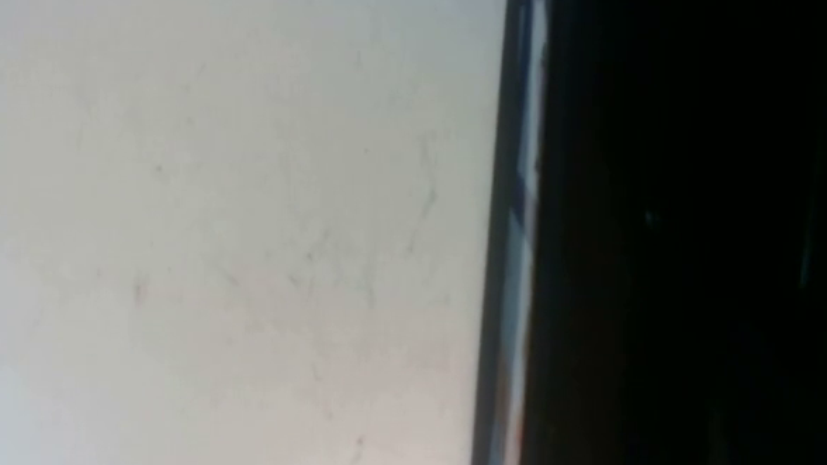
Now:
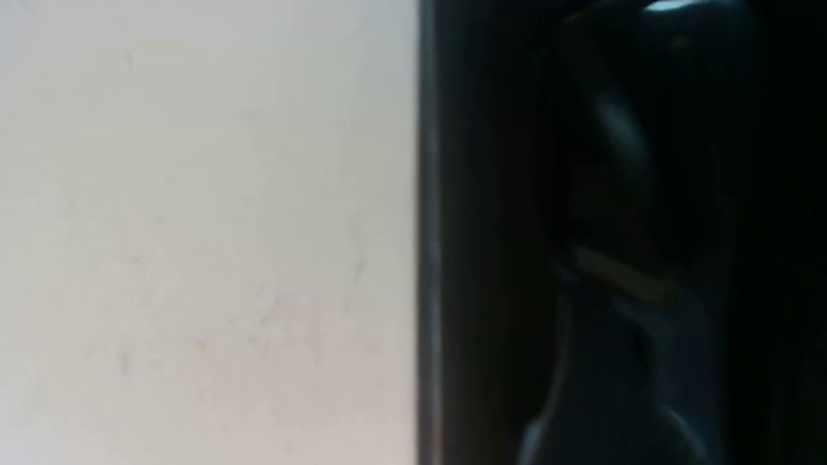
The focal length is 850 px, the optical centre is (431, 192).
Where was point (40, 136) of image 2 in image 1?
[48, 4]
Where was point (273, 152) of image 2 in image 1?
[329, 43]
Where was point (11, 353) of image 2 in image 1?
[6, 260]
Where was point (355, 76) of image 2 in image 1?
out of view
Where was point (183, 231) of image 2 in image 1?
[215, 132]
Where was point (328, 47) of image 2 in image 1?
out of view
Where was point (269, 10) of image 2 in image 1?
out of view
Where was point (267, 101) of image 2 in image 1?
out of view
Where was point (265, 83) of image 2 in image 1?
out of view
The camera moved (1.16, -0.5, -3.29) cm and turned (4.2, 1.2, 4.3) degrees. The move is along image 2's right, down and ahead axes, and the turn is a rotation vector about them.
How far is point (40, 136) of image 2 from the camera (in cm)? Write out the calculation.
Match in image 1: (48, 4)
Lens distortion: small
Without the rotation = (48, 4) rotated by (-4.2, -1.2, -4.3) degrees = (21, 97)
Disparity in y = 97 - 136 = -39 px
Pixels from centre = 97 - 192 = -95 px
Depth = (focal length * move down - pixels from centre * move ahead) / disparity = (850 * (-0.5) - (-95) * (-3.29)) / (-39) = (-425 - 312.55) / (-39) = -737.55 / (-39) = 18.9 cm
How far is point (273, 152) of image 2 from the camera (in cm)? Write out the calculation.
Match in image 1: (329, 43)
Lens distortion: small
Without the rotation = (329, 43) rotated by (-4.2, -1.2, -4.3) degrees = (303, 115)
Disparity in y = 115 - 152 = -37 px
Pixels from centre = 115 - 192 = -77 px
Depth = (focal length * move down - pixels from centre * move ahead) / disparity = (850 * (-0.5) - (-77) * (-3.29)) / (-37) = (-425 - 253.33) / (-37) = -678.33 / (-37) = 18.3 cm
